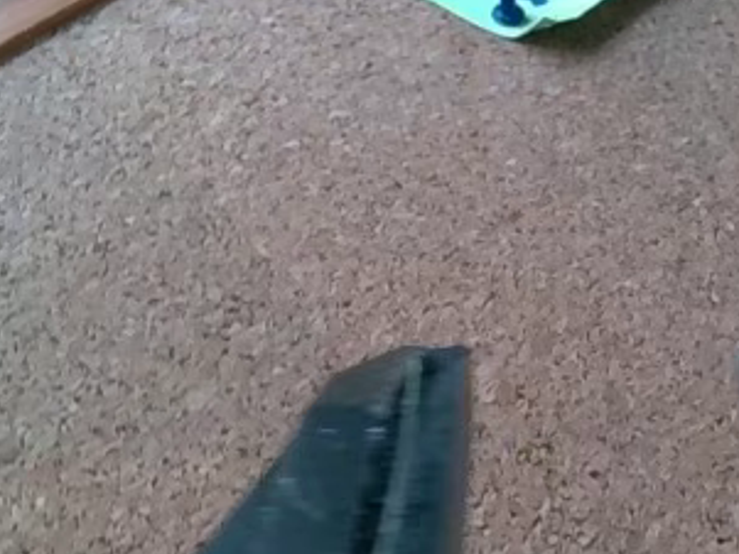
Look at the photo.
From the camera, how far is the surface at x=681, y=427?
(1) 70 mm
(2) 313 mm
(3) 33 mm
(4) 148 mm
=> 4
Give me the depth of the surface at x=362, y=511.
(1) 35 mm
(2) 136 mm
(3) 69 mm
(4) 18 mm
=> 3
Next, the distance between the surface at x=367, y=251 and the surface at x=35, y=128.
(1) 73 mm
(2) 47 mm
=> 1
